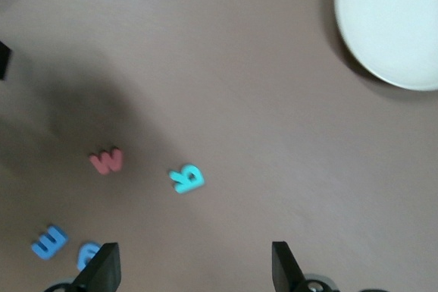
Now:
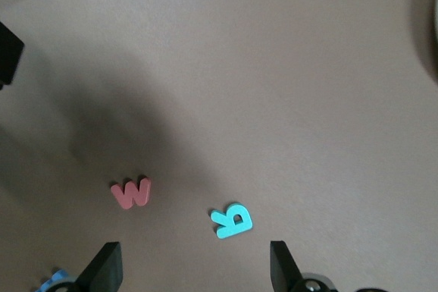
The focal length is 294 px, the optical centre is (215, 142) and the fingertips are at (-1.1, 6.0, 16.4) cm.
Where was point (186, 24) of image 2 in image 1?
[143, 24]
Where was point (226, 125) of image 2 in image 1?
[179, 104]
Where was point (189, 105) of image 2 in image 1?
[148, 89]
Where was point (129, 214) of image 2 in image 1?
[105, 178]
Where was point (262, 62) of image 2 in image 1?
[205, 52]
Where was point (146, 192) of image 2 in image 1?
[118, 160]
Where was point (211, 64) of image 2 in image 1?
[163, 56]
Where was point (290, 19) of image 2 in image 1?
[227, 16]
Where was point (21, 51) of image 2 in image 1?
[9, 55]
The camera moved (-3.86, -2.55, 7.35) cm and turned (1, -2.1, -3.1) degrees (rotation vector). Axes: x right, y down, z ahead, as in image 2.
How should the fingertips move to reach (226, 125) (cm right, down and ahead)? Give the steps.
Same point in image 1: (179, 104)
Lens distortion: small
Without the rotation = (179, 104) rotated by (-1, 2.1, 3.1) degrees = (192, 108)
Disparity in x = 192 - 226 = -34 px
Pixels from centre = 192 - 215 = -23 px
Depth = (focal length · move right - pixels from centre · move ahead) / disparity = (294 · (-3.86) - (-23) · 7.35) / (-34) = (-1134.84 - (-169.05)) / (-34) = -965.79 / (-34) = 28.4 cm
Right of the camera = (x - centre x) · depth / focal length = (226 - 215) · 28.4 / 294 = 1.1 cm
Down from the camera = (y - centre y) · depth / focal length = (125 - 142) · 28.4 / 294 = -1.6 cm
From the fingertips = (right, down, depth) - fingertips = (1.1, -1.6, 28.4) - (-1.1, 6.0, 16.4) = (2.2, -7.6, 12.0) cm
Between the fingers? no
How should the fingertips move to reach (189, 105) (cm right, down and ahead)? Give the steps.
Same point in image 1: (148, 89)
Lens distortion: small
Without the rotation = (148, 89) rotated by (-1, 2.1, 3.1) degrees = (162, 91)
Disparity in x = 162 - 189 = -27 px
Pixels from centre = 162 - 215 = -53 px
Depth = (focal length · move right - pixels from centre · move ahead) / disparity = (294 · (-3.86) - (-53) · 7.35) / (-27) = (-1134.84 - (-389.55)) / (-27) = -745.29 / (-27) = 27.6 cm
Right of the camera = (x - centre x) · depth / focal length = (189 - 215) · 27.6 / 294 = -2.4 cm
Down from the camera = (y - centre y) · depth / focal length = (105 - 142) · 27.6 / 294 = -3.5 cm
From the fingertips = (right, down, depth) - fingertips = (-2.4, -3.5, 27.6) - (-1.1, 6.0, 16.4) = (-1.3, -9.5, 11.2) cm
Between the fingers? no
